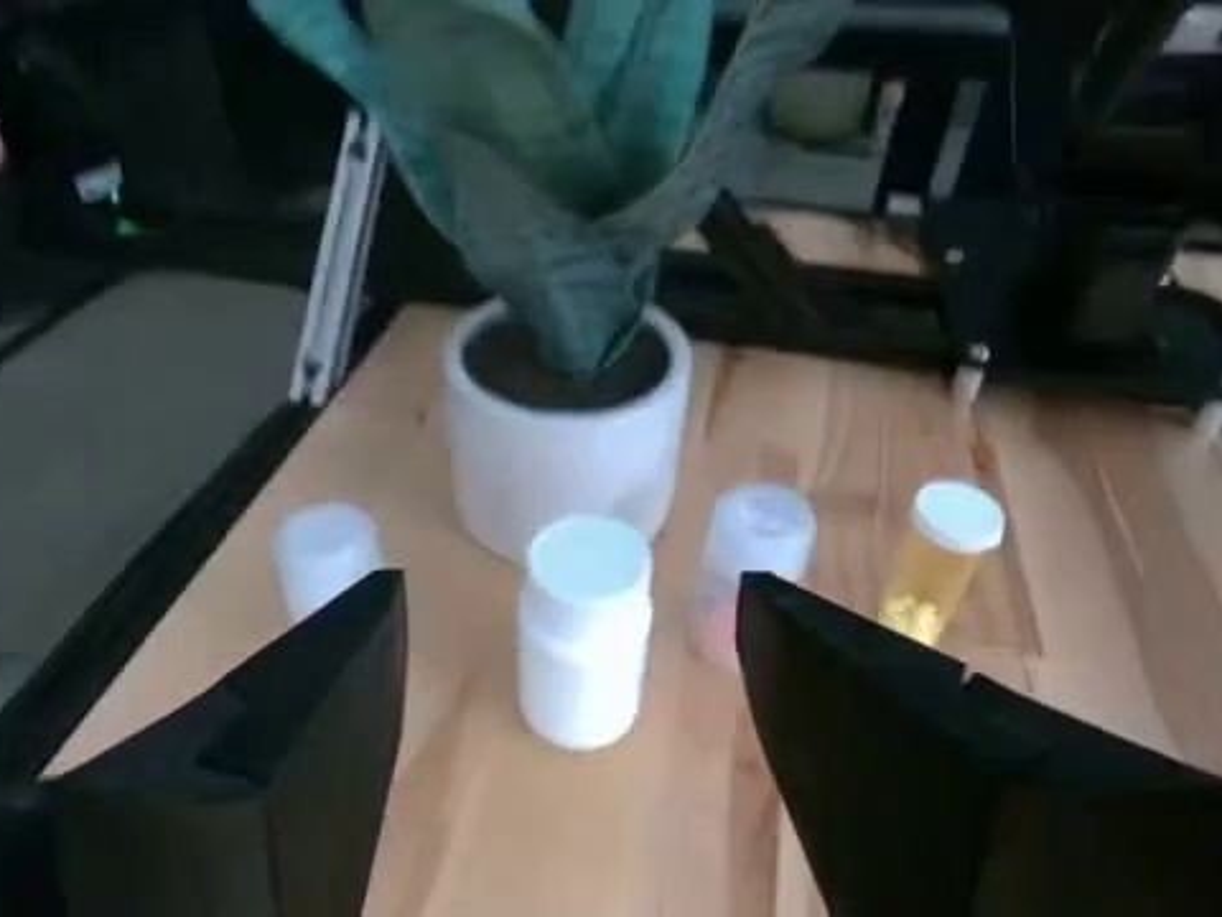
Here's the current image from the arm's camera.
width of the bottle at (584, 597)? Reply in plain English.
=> I'd estimate 37 millimeters.
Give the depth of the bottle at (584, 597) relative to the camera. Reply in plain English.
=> Roughly 226 millimeters from the viewpoint.
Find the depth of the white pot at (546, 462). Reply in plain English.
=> Depth: 292 millimeters.
